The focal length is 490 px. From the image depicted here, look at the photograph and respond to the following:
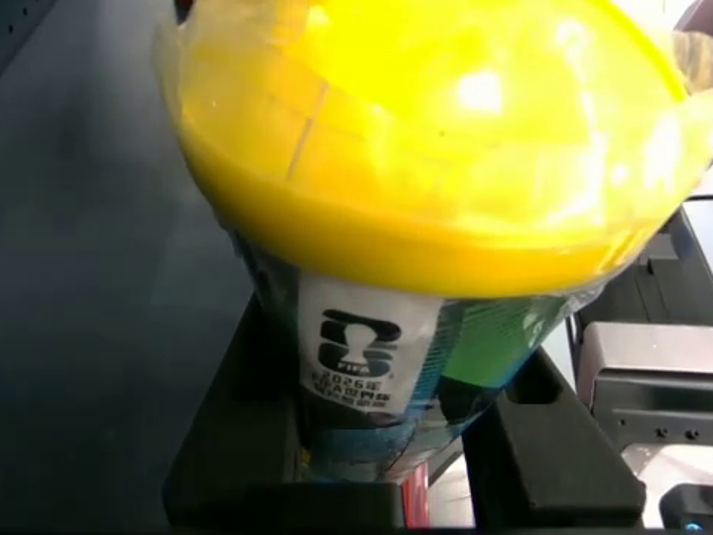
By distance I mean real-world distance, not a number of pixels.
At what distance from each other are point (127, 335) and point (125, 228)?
6.9 cm

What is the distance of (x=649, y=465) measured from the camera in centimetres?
42.9

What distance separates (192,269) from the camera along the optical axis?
26.1 cm

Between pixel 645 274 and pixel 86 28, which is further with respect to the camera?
pixel 645 274

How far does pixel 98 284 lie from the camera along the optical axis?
0.25 meters

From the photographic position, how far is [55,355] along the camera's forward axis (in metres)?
0.23

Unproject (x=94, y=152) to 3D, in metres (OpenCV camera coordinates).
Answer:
(-0.169, -0.074, 0.306)

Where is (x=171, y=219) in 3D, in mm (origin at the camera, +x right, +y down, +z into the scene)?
(-108, -28, 279)

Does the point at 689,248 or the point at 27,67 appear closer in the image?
the point at 27,67

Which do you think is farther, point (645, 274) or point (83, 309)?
point (645, 274)

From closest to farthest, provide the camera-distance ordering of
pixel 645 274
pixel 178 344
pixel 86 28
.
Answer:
pixel 178 344 < pixel 86 28 < pixel 645 274

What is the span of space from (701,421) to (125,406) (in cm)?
49.0

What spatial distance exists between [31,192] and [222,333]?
15.6cm

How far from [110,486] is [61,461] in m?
0.03

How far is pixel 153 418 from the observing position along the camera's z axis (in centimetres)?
21.7

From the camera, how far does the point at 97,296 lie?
24.7cm

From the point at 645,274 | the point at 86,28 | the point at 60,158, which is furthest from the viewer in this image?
the point at 645,274

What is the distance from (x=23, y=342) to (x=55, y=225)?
0.244 feet

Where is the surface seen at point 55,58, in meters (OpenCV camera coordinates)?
(-0.232, -0.161, 0.365)

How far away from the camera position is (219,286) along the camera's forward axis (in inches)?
10.11

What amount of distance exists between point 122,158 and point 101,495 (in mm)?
203

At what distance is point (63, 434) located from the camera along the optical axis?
0.683 feet

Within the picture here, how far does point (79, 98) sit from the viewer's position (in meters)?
0.34
